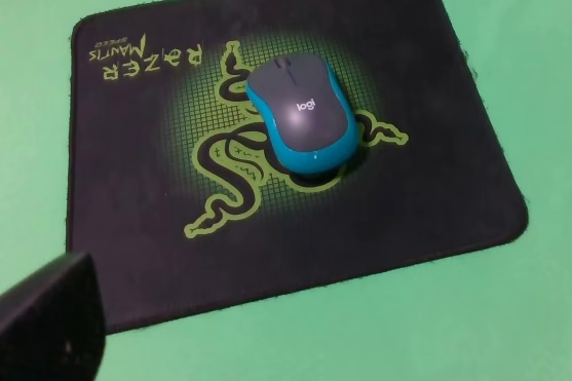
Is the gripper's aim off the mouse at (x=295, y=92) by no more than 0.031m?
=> No
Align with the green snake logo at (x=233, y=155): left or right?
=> left
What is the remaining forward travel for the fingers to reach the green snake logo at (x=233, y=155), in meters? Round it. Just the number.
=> 0.25
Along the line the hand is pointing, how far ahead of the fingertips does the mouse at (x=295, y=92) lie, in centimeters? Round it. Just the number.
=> 25
